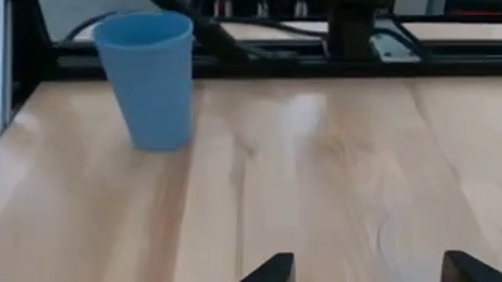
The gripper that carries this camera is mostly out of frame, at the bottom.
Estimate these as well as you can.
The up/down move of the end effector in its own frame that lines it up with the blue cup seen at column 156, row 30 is 0.04m up.
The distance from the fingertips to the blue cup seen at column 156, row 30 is 0.39m.
